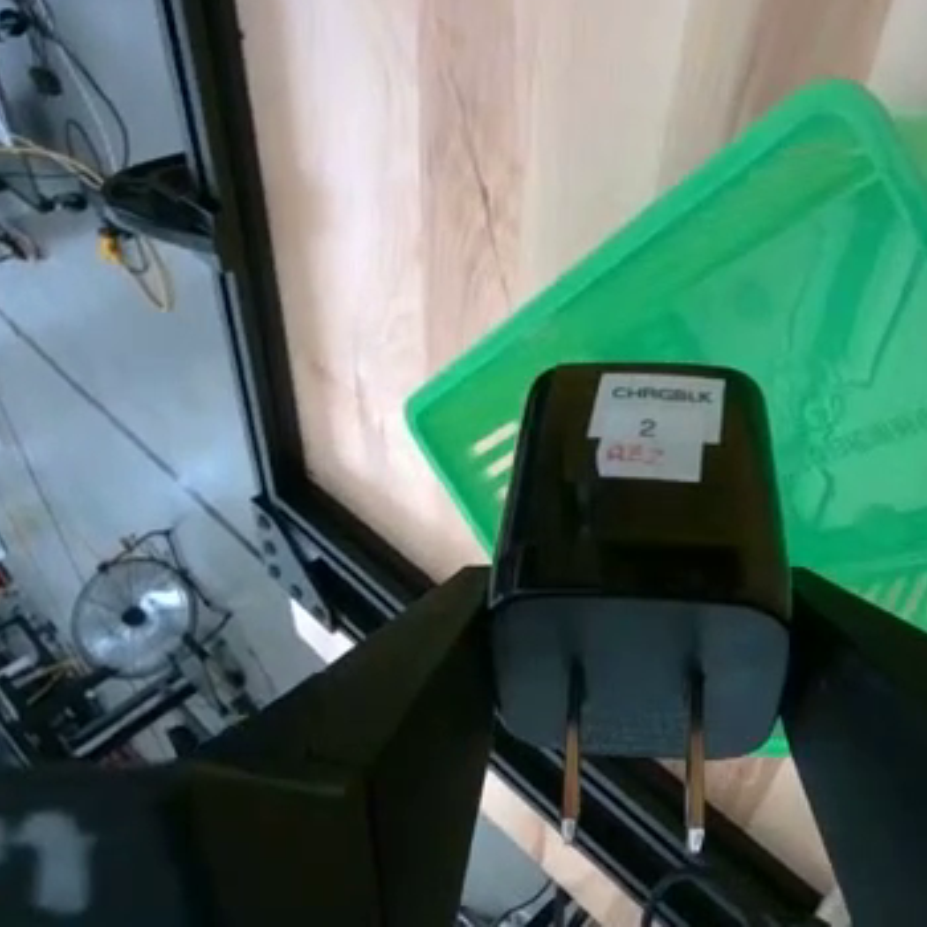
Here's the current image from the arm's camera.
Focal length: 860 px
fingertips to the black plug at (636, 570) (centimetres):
2
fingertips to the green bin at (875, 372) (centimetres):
12
